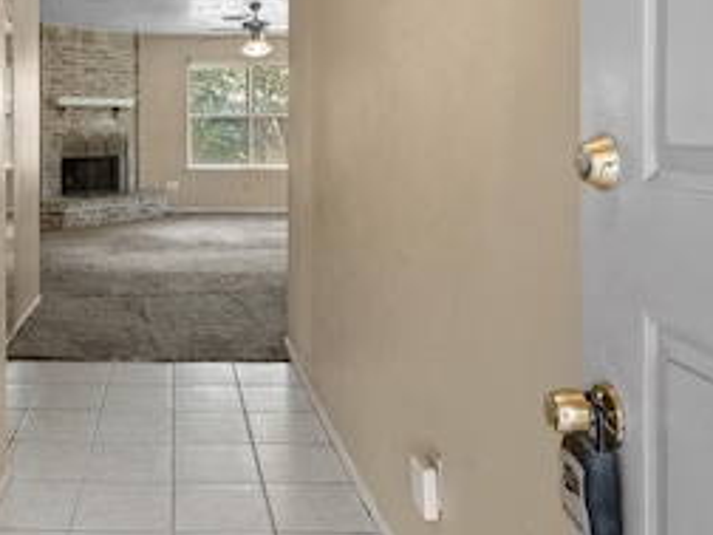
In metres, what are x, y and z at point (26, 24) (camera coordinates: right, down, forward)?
(-1.96, -1.44, 4.11)

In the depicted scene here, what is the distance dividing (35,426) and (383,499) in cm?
148

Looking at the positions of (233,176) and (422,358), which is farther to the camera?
(233,176)

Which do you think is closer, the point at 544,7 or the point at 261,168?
the point at 544,7

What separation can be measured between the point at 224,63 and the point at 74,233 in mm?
3311

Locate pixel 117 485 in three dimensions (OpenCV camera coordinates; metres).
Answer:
(-0.83, 0.74, 2.61)

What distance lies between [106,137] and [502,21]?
8.96 meters

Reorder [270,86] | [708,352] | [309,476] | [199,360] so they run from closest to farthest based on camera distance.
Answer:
[708,352], [309,476], [199,360], [270,86]

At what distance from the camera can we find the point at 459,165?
1693 millimetres

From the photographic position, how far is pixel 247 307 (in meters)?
5.20

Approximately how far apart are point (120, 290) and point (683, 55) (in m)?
5.21

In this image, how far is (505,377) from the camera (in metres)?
1.54

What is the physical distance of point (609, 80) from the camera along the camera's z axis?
2.74ft

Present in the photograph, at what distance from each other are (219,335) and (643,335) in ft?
12.7

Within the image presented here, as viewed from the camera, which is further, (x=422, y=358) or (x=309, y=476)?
(x=309, y=476)

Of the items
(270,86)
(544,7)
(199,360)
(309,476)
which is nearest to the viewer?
(544,7)

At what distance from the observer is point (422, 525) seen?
209cm

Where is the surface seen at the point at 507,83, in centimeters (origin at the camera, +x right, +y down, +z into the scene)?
(26, -34, 144)

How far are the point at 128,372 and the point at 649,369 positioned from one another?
10.8 ft

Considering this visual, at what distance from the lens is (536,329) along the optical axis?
1396mm

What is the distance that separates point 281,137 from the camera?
10.6 meters

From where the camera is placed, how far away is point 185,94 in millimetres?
10164

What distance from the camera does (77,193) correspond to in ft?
30.6
